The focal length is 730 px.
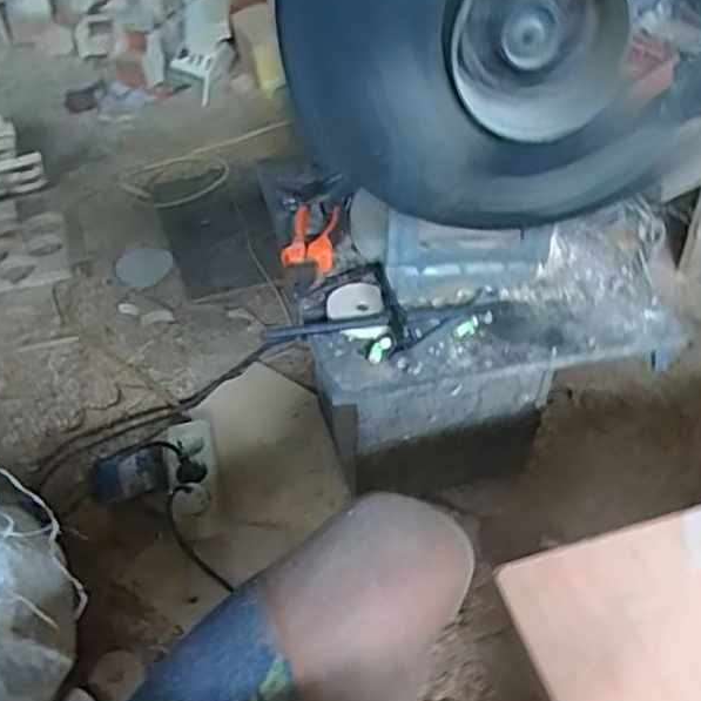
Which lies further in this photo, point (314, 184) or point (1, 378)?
point (1, 378)

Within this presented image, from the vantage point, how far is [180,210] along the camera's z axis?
1.455 metres

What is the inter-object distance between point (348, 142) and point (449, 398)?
0.289m

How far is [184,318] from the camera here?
1225 mm

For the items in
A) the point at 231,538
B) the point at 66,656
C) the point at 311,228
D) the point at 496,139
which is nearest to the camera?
the point at 496,139

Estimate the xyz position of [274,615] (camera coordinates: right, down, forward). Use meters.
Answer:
(-0.043, 0.151, 0.402)

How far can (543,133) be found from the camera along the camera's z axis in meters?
0.474

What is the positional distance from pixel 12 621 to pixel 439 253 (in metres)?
0.462

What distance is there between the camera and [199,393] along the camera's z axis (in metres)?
1.063

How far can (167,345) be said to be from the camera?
3.824 feet

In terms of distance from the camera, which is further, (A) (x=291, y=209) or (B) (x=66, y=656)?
(A) (x=291, y=209)

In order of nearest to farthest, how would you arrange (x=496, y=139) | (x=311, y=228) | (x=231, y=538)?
(x=496, y=139)
(x=311, y=228)
(x=231, y=538)

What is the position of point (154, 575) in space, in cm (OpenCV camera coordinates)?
(-23.0, 26.5, 83.3)

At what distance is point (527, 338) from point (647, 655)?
0.954 ft

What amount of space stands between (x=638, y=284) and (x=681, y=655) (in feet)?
1.275

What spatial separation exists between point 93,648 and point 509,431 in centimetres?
53.4

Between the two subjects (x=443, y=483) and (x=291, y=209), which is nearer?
(x=291, y=209)

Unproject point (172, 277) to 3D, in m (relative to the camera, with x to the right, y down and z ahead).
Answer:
(-0.318, -0.126, 1.326)

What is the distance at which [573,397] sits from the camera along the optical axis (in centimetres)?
105.1

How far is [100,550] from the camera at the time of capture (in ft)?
2.786

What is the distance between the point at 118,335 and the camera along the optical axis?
1.197 meters

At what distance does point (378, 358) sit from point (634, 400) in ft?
1.919

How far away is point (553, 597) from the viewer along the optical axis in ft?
1.432
